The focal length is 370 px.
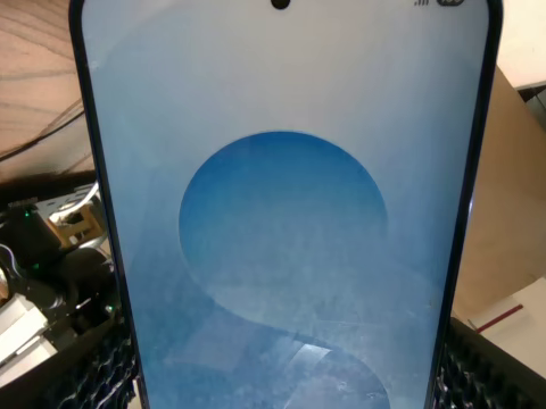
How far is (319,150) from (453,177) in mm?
27

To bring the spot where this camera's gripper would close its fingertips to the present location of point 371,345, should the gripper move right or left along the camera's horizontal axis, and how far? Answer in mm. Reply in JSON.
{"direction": "right", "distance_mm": 21}

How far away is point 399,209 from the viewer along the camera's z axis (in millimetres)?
75

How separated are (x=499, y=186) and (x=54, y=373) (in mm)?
984

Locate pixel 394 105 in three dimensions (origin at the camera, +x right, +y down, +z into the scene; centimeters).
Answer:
(2.3, -1.9, 6.9)

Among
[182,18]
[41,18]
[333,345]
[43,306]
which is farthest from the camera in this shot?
[43,306]

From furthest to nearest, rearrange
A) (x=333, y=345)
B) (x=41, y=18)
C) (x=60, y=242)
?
(x=60, y=242)
(x=41, y=18)
(x=333, y=345)

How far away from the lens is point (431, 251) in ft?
0.255

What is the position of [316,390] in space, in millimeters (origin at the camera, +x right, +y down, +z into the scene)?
(11, 47, 93)

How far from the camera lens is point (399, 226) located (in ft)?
0.251

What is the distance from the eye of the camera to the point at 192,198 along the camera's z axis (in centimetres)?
7.8

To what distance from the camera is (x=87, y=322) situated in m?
0.419

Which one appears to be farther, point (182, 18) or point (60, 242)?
point (60, 242)

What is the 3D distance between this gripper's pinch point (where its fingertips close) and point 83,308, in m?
0.401

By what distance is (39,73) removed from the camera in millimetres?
303

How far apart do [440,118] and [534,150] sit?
964mm

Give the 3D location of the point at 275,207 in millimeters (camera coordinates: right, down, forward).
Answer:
(1, 1, 77)

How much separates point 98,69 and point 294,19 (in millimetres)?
38

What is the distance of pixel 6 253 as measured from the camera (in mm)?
427

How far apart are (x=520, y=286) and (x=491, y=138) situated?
376mm

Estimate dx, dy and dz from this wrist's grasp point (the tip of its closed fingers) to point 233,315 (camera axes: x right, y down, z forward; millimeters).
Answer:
(-12, -8, -9)

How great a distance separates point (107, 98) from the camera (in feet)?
0.238

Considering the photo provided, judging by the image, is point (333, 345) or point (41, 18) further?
point (41, 18)

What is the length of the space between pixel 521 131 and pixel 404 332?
3.111ft

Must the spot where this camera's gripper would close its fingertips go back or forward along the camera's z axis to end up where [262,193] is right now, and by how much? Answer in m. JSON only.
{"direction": "back", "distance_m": 0.019}

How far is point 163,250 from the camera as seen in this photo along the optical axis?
0.082 meters
